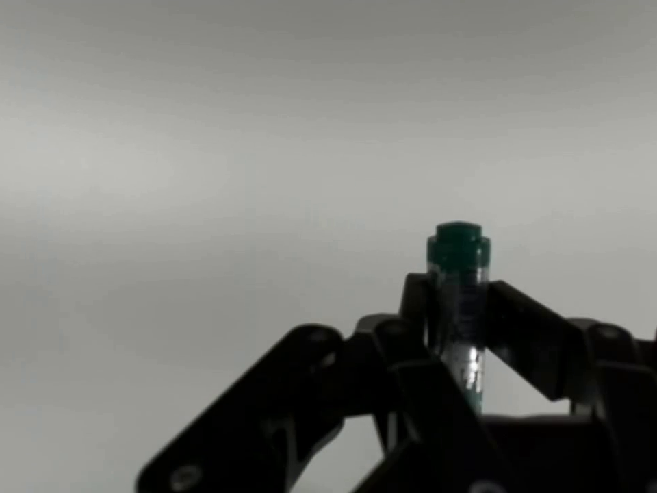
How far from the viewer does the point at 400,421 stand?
99 millimetres

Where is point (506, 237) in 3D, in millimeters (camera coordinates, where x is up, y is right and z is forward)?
(5, 111, 304)

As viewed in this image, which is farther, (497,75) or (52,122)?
(52,122)

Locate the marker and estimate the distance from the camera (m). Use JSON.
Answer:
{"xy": [459, 302], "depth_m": 0.150}

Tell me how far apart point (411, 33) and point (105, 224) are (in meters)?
0.241

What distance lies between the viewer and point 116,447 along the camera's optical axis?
316 millimetres

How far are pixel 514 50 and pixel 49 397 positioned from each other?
37.2cm

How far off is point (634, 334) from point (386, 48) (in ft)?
0.787

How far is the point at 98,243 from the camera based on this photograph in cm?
34.3

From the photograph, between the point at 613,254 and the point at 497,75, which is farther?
the point at 497,75

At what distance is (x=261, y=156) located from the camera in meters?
0.338

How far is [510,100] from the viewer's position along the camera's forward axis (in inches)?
12.55

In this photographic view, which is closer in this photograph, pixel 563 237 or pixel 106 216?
pixel 563 237

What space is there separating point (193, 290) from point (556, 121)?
256mm

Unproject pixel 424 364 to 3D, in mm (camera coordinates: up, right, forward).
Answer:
(-25, 20, 103)

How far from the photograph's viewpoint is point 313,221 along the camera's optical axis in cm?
32.4

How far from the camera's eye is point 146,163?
349mm

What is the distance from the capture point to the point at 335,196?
0.325m
